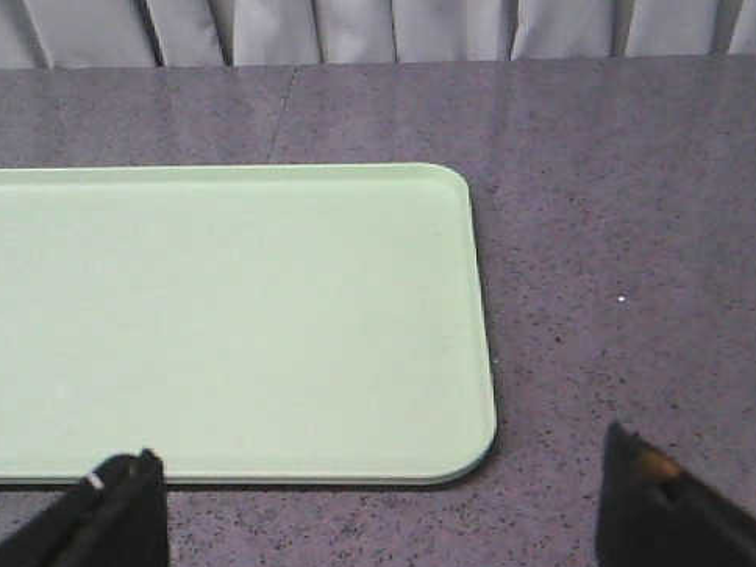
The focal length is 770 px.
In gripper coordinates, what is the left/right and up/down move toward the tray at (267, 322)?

It's 5.8cm to the left and 9.5cm down.

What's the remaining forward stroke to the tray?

About 29.8cm, forward only.

